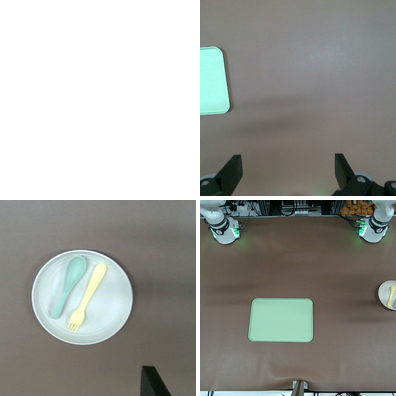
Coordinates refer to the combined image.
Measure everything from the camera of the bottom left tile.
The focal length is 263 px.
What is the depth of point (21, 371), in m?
0.594
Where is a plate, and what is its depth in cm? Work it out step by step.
Position in the image: (113, 312)
Opposite edges: (31, 297), (132, 297)
Size in pixels = 132 - 31 = 101 px
Real size ≈ 20.2 cm
Depth = focal length × real size / size in pixels = 263 × 20.2 / 101 = 52.6 cm
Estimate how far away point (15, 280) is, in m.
0.538
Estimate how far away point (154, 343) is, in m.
0.559
